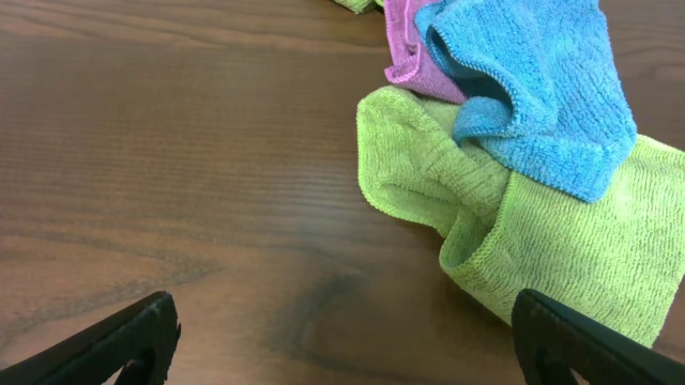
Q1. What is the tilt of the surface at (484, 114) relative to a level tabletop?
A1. approximately 34 degrees

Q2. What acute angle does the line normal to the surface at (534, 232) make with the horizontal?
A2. approximately 83 degrees

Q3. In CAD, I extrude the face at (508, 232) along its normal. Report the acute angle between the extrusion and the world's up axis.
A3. approximately 27 degrees

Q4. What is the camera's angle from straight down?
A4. approximately 30 degrees

